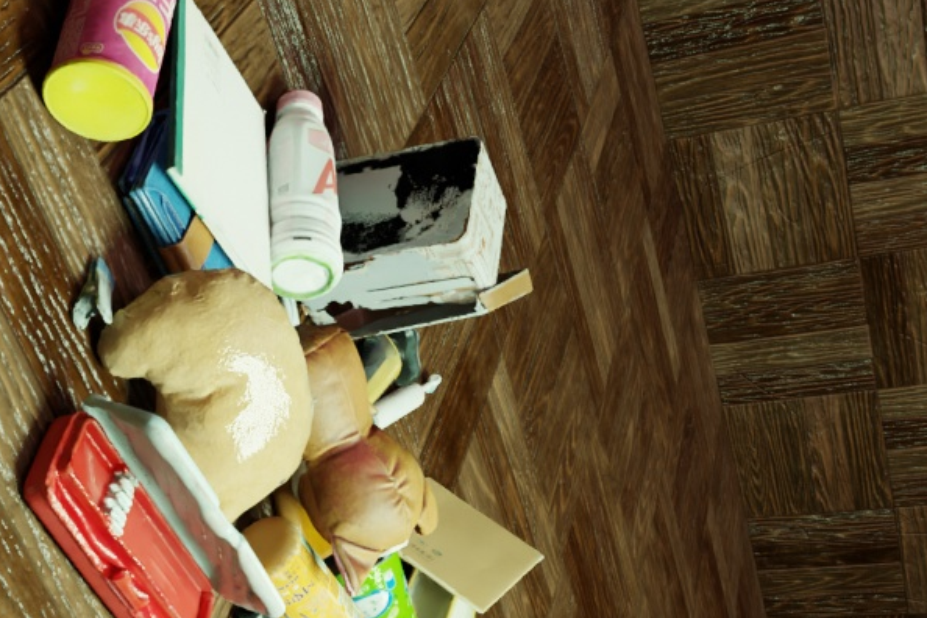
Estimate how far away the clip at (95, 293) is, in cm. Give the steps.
Opposite edges: (101, 257), (101, 321)
Physical size ≈ 4.3 cm
Size in the image = 321 - 257 = 64 px
Focal length ≈ 1430 px
Distance = focal length × physical size / size in the image = 1430 × 4.3 / 64 = 96.1 cm
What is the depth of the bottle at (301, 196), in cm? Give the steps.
Opposite edges: (301, 90), (307, 300)
Physical size ≈ 17.5 cm
Size in the image = √((307 - 301)² + (300 - 90)²) = 210 px
Distance = focal length × physical size / size in the image = 1430 × 17.5 / 210 = 119.2 cm
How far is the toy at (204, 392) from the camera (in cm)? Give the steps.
Opposite edges: (152, 283), (301, 464)
Physical size ≈ 16.4 cm
Size in the image = √((301 - 152)² + (464 - 283)²) = 234 px
Distance = focal length × physical size / size in the image = 1430 × 16.4 / 234 = 100.2 cm
